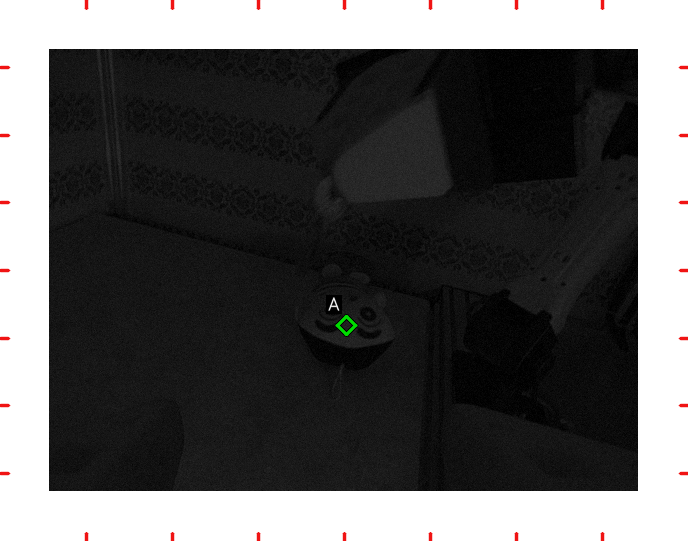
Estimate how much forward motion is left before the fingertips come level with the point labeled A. 34 cm
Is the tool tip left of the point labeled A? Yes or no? yes
